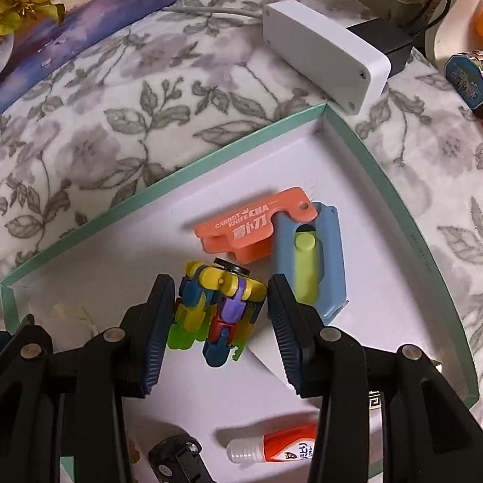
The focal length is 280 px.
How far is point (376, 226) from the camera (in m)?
0.164
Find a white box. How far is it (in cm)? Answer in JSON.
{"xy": [325, 55], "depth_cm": 17.5}
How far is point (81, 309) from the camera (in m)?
0.188
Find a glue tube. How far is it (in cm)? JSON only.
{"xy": [275, 448], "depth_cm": 11.9}
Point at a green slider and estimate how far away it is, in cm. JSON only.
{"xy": [309, 257], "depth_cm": 13.7}
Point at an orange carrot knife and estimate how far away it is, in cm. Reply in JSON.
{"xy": [252, 227], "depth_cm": 15.6}
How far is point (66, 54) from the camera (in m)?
0.286
